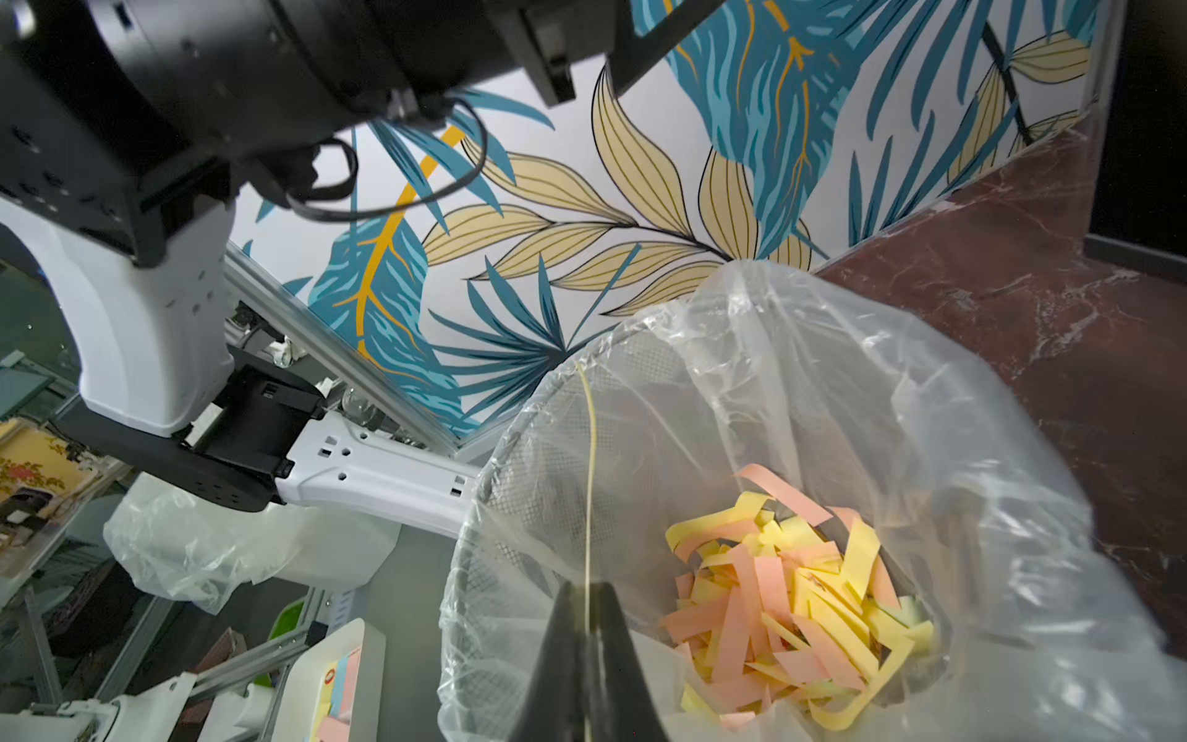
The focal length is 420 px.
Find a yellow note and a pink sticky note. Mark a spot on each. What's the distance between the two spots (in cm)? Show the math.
Yellow note: pixel (863, 547), depth ≈ 28.5 cm
Pink sticky note: pixel (760, 475), depth ≈ 31.0 cm
Offset in the image plane ≈ 7.2 cm
Depth offset = 31.0 − 28.5 = 2.5 cm
Straight-line distance = √(offset in the image plane² + depth offset²) = √(7.2² + 2.5²) = 7.6 cm
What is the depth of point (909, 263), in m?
0.50
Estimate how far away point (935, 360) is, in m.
0.15
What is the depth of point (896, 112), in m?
0.52
